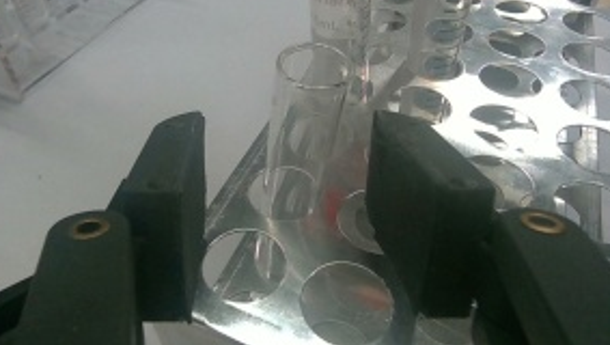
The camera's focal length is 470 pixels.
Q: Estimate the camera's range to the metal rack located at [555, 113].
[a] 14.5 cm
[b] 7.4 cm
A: a
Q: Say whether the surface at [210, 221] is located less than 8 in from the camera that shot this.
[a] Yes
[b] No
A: a
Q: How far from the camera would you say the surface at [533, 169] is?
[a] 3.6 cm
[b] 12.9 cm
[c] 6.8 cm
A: b
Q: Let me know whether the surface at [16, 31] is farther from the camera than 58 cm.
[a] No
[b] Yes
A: a
